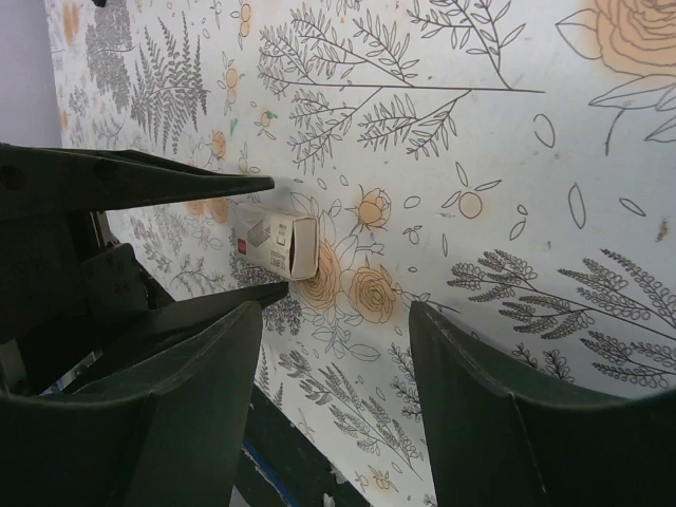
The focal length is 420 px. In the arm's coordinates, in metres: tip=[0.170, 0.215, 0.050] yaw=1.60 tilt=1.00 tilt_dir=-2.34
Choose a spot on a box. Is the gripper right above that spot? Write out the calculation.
Box: pixel (278, 240)
Where the gripper would land: (404, 289)
Offset right in the picture ~ -0.065 m
Offset up in the picture ~ 0.015 m
Picture right, in the arm's axes = (cos(yaw), sin(yaw)) = (cos(1.60), sin(1.60)) = (-0.029, 1.000)
Picture up, in the arm's axes = (-sin(yaw), cos(yaw)) = (-1.000, -0.029)
Move = offset right * picture right + offset up * picture up = -0.065 * (-0.029, 1.000) + 0.015 * (-1.000, -0.029) = (-0.013, -0.065) m
Target = tip + move = (0.170, 0.215) + (-0.013, -0.065) = (0.157, 0.150) m
Length of the move = sqrt((-0.013)**2 + (-0.065)**2) = 0.066 m
Lined up (within 0.02 m)? 0.066 >= 0.02, so no
